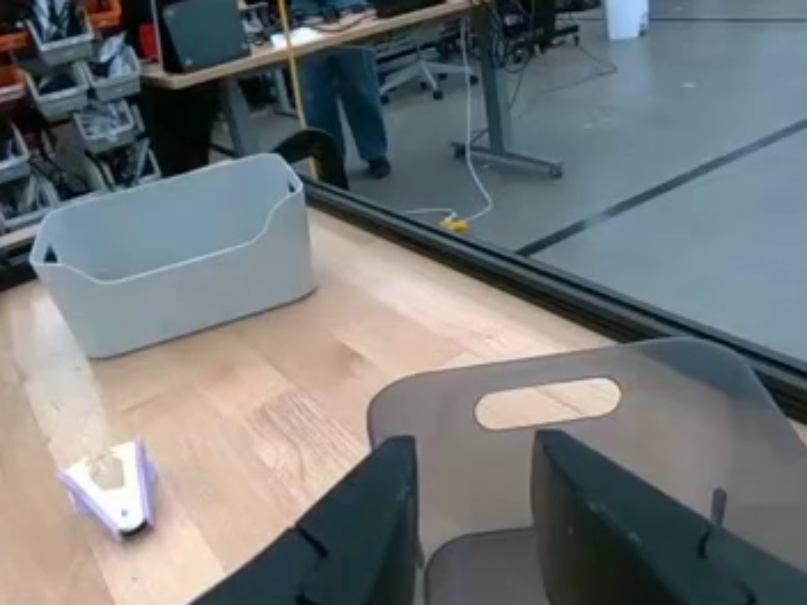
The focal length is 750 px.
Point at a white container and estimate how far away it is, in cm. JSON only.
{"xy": [221, 273], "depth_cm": 52.3}
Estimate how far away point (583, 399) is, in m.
0.391
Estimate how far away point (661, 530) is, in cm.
7.3
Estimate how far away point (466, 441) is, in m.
0.291
